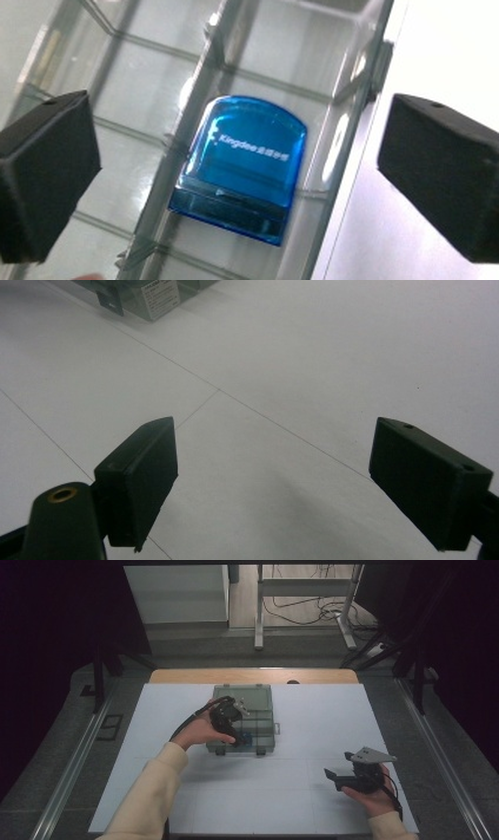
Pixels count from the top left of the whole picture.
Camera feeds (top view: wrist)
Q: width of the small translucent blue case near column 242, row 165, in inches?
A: 1.9in or so.
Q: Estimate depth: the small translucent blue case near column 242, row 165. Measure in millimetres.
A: Roughly 142mm.
